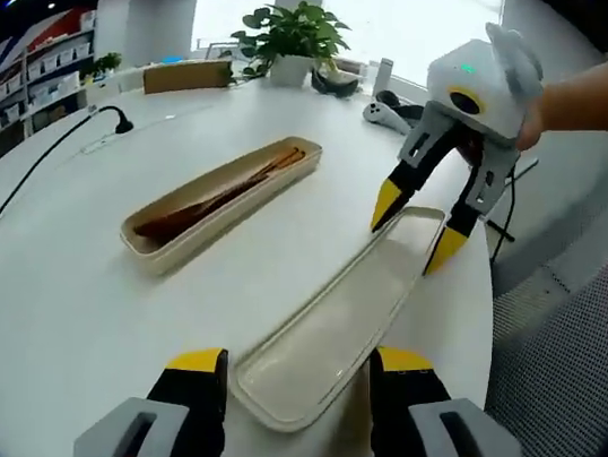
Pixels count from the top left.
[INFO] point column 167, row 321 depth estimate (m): 0.125
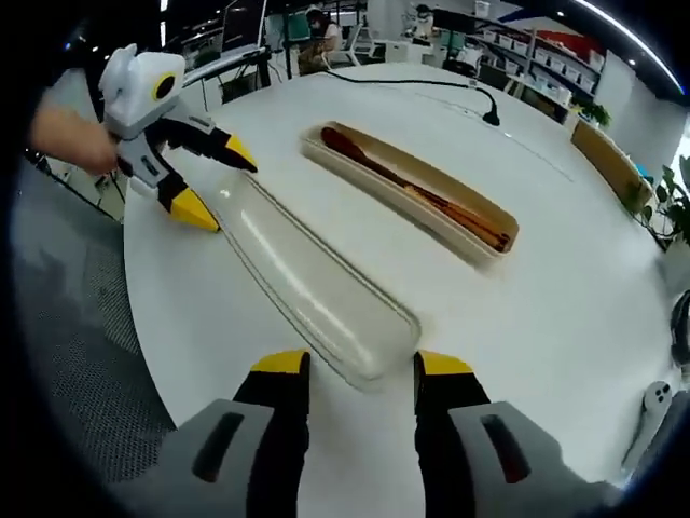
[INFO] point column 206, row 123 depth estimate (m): 0.173
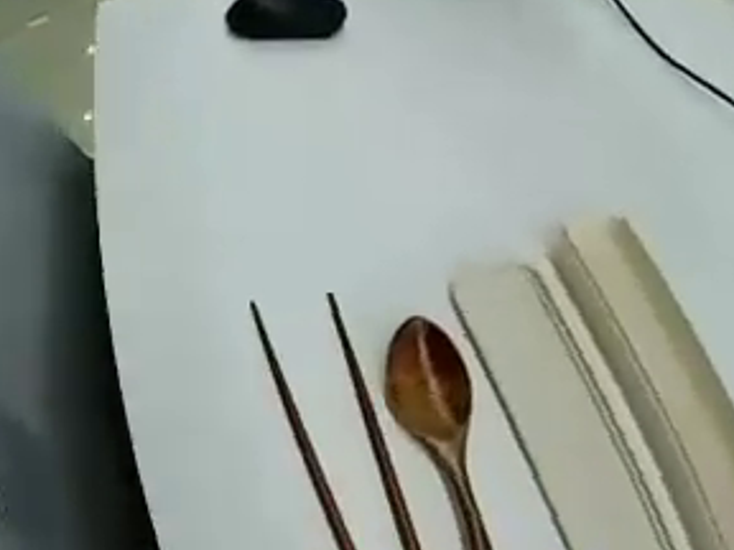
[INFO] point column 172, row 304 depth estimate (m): 0.274
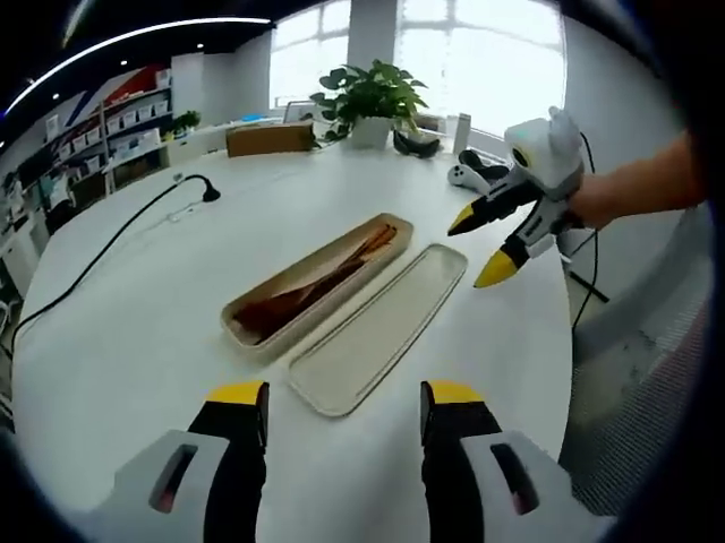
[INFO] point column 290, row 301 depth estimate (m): 0.197
